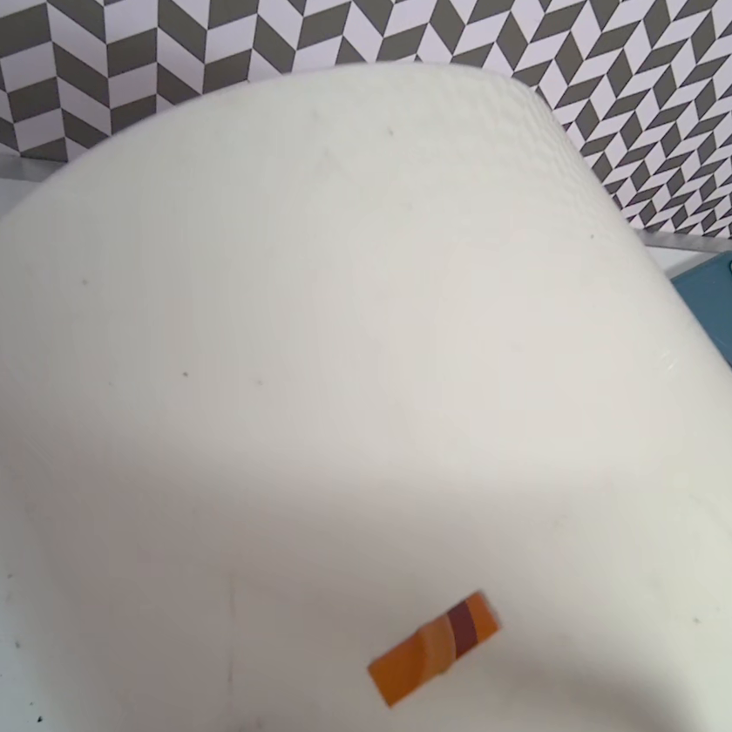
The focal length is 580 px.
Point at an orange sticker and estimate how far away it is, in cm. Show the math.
Position in the image: (433, 644)
Endpoints: (376, 687), (491, 610)
Span in the image = sqrt((491 - 376)^2 + (687 - 610)^2) = 138 px
Actual span ≈ 2.3 cm
Distance from the camera = focal length * actual span / span in the image = 580 * 2.3 / 138 = 9.7 cm
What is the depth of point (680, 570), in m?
0.114
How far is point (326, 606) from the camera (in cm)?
9.9
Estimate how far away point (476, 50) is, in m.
0.399
